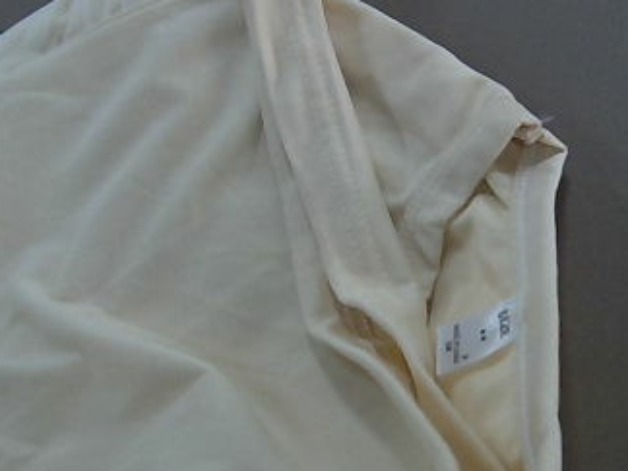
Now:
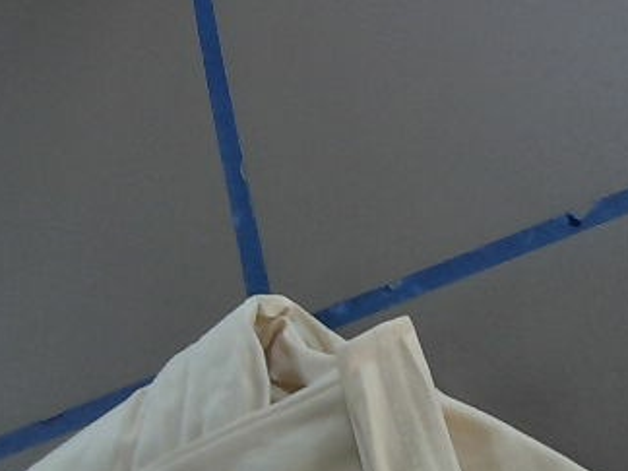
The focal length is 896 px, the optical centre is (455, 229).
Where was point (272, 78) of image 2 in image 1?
out of view
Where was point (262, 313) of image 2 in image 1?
out of view
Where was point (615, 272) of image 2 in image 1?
out of view
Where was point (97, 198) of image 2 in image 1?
out of view
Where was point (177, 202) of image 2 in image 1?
out of view
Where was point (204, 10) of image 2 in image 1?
out of view
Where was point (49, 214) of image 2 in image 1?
out of view
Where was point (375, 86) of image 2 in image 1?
out of view
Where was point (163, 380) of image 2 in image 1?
out of view
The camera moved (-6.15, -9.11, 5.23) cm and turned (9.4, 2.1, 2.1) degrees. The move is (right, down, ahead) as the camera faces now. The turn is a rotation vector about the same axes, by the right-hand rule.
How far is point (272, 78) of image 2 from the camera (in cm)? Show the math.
Same point in image 1: out of view, so can't triangulate
Depth by eye ≈ 41.8 cm
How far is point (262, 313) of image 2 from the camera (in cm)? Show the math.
Same point in image 1: out of view, so can't triangulate
Depth by eye ≈ 33.1 cm
